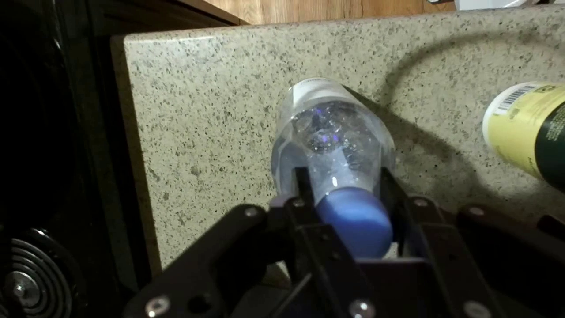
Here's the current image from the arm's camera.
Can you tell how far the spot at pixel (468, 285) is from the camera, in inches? 3.0 in
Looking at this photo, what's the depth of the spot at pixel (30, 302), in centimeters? 43.1 cm
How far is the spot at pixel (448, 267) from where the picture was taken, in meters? 0.085 m
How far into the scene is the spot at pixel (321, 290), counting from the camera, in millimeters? 79 mm
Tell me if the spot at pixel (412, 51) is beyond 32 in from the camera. no
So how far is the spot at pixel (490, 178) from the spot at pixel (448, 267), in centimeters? 33.3 cm
